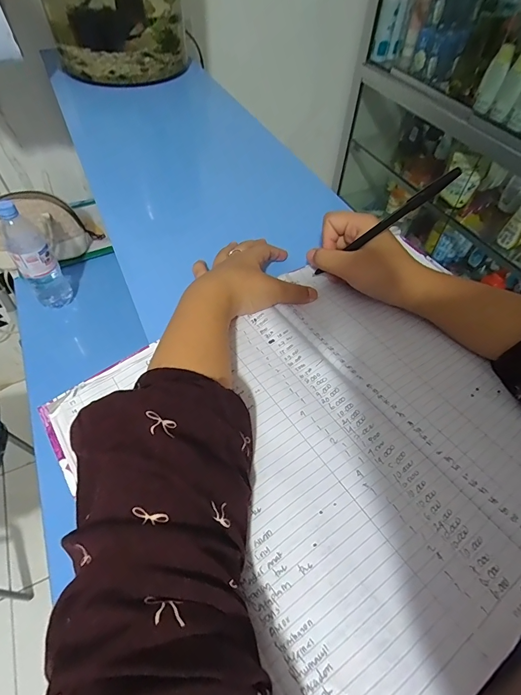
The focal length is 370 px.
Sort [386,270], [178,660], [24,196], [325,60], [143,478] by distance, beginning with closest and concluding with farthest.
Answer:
[178,660] → [143,478] → [386,270] → [24,196] → [325,60]

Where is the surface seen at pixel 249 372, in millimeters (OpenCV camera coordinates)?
(-8, 20, 294)

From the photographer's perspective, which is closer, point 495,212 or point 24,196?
point 24,196

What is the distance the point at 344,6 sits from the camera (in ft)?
3.926

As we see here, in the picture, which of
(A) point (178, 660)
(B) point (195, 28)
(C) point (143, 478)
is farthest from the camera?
(B) point (195, 28)

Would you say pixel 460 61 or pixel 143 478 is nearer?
pixel 143 478

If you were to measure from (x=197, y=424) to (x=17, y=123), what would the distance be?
45.03 inches

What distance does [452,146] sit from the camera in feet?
3.963

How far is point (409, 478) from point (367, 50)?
1473 mm

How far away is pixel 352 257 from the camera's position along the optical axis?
324mm

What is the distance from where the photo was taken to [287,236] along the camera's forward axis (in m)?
0.646

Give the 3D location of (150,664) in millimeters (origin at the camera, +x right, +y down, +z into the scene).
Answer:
(-43, 123, 143)

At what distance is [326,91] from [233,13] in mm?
476

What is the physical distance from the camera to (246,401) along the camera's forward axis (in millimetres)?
280

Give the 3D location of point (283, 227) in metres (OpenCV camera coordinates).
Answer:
(0.040, -0.209, 0.644)

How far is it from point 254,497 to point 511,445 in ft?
0.647

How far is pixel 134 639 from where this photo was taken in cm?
14.7

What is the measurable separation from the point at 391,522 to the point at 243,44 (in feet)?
5.833

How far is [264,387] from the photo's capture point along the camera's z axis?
0.937 ft

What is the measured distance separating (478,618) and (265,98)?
1.744 metres

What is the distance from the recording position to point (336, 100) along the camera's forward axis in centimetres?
131.0

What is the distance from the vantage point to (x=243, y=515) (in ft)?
0.696

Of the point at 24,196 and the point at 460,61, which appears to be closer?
the point at 24,196
